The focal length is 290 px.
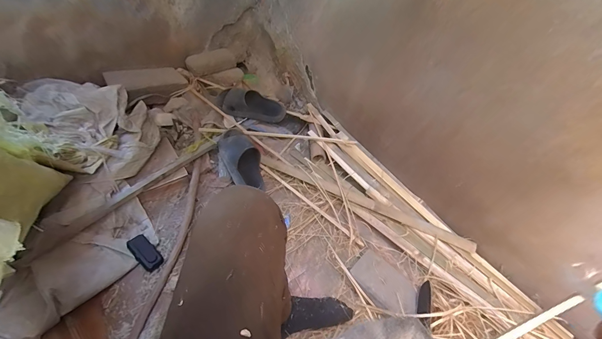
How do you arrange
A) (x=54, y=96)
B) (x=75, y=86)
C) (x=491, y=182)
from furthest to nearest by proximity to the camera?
(x=75, y=86)
(x=54, y=96)
(x=491, y=182)

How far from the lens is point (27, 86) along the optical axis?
919 mm

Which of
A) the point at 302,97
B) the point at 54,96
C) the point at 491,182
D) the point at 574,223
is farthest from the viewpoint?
the point at 302,97

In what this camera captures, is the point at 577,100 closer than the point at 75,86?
Yes

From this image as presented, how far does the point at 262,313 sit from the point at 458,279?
640mm

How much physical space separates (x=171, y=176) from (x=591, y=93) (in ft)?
3.351

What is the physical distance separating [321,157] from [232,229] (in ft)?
2.402

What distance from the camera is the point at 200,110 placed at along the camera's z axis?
1.132m

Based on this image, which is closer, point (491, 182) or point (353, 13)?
point (491, 182)

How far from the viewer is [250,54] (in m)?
1.383

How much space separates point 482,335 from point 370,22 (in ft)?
2.846

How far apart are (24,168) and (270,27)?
1.033 metres

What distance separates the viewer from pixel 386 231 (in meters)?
0.893

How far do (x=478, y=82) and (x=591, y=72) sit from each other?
0.628 feet

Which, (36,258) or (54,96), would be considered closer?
(36,258)

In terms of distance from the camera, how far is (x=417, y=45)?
744mm

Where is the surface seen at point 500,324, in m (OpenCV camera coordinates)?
(0.486, 0.378, 0.710)

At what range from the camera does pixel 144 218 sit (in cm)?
86.0

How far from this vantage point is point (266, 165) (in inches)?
40.67

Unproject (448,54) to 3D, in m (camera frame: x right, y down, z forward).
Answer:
(0.352, -0.276, 0.697)

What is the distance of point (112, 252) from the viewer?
0.776 meters

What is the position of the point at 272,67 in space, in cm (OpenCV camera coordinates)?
(-13.1, -47.3, 135.1)

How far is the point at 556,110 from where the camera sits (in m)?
0.572
